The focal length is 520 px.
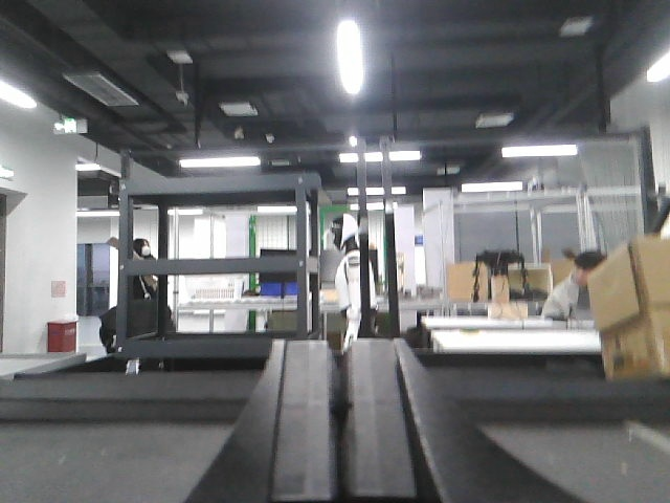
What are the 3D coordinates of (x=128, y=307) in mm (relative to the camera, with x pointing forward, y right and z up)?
(1801, -719, -255)

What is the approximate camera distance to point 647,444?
82.5cm

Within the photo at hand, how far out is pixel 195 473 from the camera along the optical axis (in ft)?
2.48

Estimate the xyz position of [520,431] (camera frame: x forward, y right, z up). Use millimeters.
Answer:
(919, 326, -348)

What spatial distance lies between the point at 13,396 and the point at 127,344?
710 millimetres

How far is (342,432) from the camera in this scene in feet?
0.28

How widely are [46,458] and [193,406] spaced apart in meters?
0.26

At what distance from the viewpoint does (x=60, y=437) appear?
3.088 ft

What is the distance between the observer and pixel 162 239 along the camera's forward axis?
205.9 cm

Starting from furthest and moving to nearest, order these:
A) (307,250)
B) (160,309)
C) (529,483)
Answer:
(160,309) → (307,250) → (529,483)

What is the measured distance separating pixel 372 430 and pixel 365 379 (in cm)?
1.2

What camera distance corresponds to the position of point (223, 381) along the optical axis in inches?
40.32

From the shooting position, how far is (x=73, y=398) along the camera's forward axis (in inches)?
40.81

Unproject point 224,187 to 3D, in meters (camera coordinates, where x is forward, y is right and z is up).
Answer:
(1.766, -0.379, 0.160)

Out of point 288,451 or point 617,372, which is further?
point 617,372

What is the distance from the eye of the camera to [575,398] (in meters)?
0.95

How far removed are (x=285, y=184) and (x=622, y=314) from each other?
1072 mm

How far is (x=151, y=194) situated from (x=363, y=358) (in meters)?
1.82

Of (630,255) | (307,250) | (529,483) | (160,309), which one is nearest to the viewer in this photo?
(529,483)

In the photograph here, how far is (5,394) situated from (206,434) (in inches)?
17.73

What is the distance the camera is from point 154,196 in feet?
6.38

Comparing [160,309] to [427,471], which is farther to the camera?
[160,309]
